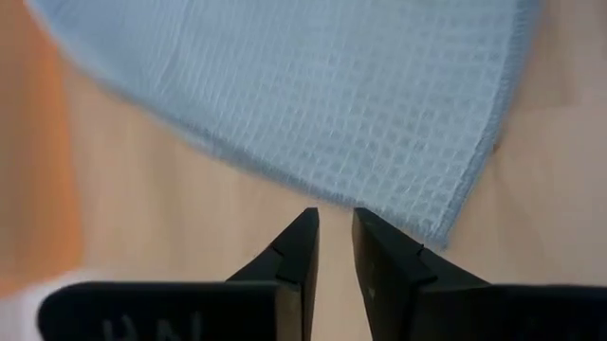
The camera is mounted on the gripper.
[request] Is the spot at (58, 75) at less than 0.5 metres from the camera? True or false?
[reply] True.
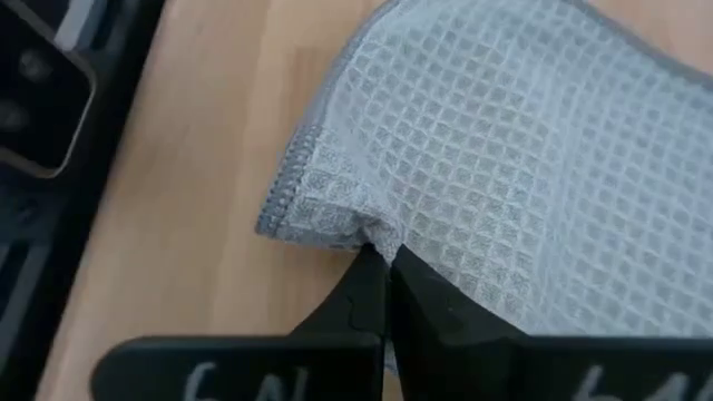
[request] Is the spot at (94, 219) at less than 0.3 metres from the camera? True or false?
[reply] True.
